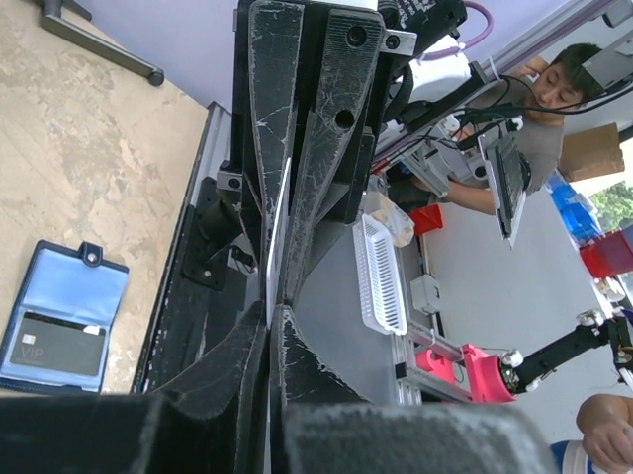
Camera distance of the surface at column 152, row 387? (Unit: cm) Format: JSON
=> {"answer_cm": 48.6}
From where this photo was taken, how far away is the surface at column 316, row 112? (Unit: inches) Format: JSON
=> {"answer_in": 6.6}
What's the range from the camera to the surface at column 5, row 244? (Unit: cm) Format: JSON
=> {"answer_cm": 43.8}
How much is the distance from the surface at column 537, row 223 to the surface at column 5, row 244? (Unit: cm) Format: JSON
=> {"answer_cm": 284.7}
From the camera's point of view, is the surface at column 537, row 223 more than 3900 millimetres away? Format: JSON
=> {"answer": false}
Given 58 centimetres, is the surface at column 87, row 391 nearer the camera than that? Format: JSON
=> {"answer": true}
